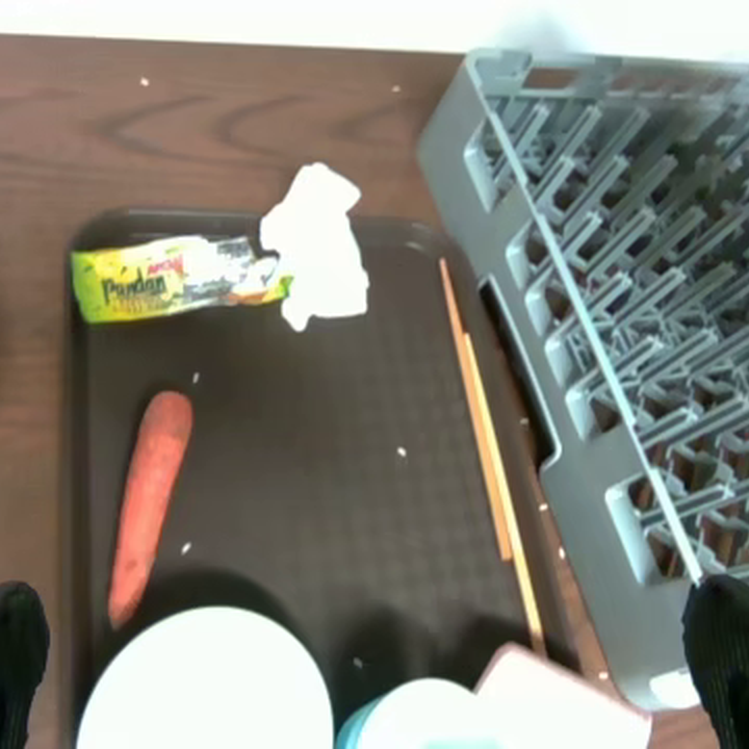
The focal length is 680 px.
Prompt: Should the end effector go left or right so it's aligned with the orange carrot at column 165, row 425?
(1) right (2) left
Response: 2

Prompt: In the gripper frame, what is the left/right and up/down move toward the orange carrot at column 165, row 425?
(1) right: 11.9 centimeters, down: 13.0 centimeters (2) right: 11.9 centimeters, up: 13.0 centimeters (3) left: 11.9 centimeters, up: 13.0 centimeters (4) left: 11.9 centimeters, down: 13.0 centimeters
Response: 4

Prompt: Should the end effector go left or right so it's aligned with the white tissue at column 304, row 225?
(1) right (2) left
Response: 2

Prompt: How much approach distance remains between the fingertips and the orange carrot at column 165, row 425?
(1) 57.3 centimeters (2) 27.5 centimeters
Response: 2

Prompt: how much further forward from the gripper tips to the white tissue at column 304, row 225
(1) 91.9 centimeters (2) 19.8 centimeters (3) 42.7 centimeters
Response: 3

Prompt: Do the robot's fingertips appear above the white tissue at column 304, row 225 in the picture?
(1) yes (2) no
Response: 2

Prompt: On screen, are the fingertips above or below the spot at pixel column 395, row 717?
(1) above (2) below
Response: 1

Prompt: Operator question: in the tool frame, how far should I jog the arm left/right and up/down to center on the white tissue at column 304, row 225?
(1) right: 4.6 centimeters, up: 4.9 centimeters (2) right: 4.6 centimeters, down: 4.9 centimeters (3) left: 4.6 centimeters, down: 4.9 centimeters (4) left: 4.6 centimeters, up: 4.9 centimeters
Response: 3

